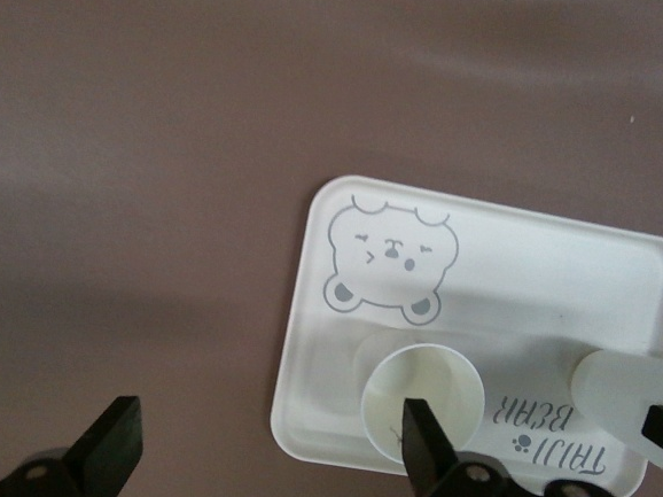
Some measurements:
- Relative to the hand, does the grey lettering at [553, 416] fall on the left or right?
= right
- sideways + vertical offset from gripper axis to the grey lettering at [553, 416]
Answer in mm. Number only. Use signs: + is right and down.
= 217, 87
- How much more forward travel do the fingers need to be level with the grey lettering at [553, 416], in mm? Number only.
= 188
